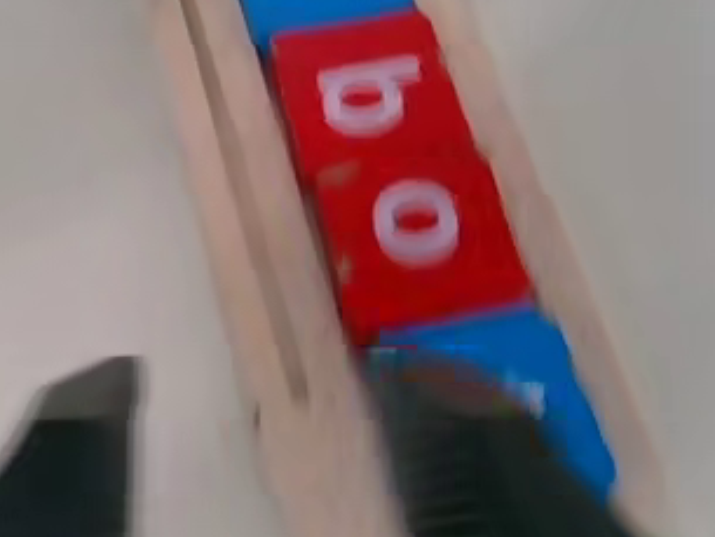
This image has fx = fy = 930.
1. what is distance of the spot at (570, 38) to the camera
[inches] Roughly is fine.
It's about 7 inches away.
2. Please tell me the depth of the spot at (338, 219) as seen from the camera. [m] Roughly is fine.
Roughly 0.15 meters.
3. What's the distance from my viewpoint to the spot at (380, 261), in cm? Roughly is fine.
15 centimeters or so.
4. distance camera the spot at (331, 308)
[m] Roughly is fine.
I'd say 0.16 meters.
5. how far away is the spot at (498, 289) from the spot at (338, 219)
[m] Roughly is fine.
About 0.03 meters apart.
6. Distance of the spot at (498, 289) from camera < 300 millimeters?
Yes.
